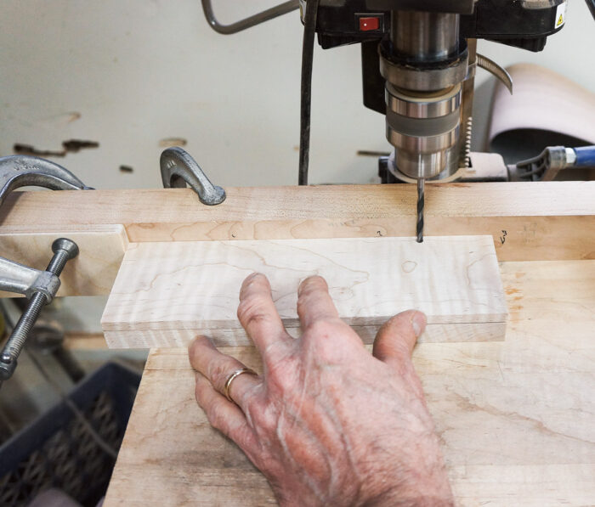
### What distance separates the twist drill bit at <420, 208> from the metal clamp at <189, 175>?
15.8 centimeters.

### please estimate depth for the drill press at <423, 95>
47.4 centimeters.

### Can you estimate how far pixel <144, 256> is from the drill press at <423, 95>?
21.1 centimeters.

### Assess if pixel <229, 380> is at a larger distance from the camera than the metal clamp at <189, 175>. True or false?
False.

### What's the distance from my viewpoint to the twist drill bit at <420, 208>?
54.2 centimeters.

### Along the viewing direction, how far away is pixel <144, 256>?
56.4 centimeters.

